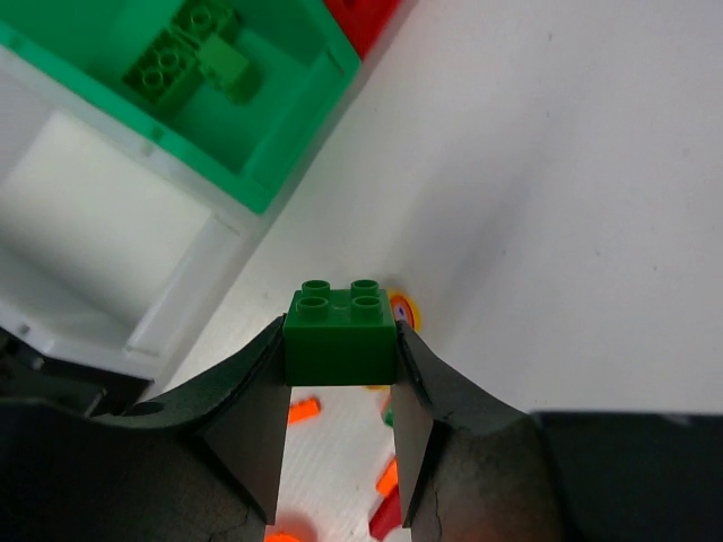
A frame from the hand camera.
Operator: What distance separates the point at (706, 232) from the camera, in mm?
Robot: 317 mm
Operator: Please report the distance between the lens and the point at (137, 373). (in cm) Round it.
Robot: 26 cm
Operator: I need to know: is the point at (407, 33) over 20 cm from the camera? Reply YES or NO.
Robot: YES
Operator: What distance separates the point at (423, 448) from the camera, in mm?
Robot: 71 mm
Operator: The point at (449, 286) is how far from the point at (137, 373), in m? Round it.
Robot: 0.21 m
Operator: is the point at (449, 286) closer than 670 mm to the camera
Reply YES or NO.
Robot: YES
